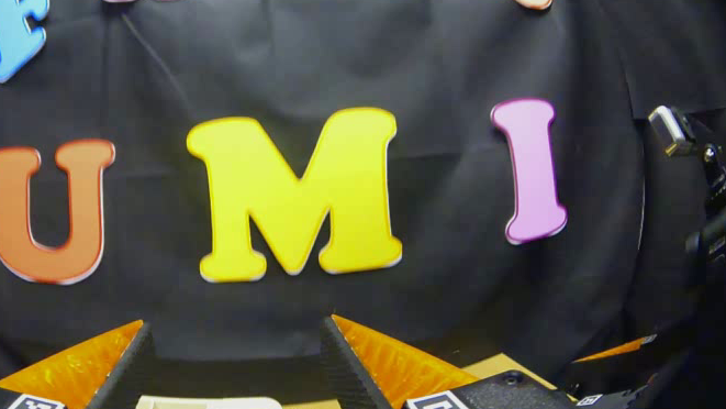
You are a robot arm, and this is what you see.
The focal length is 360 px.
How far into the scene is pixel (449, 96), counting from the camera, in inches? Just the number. 21.5
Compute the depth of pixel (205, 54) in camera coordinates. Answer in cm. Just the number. 45.5
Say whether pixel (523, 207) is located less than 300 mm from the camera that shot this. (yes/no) no
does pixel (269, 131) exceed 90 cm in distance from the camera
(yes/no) no
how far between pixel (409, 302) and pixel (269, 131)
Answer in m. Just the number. 0.398
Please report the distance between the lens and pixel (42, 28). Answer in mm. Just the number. 345
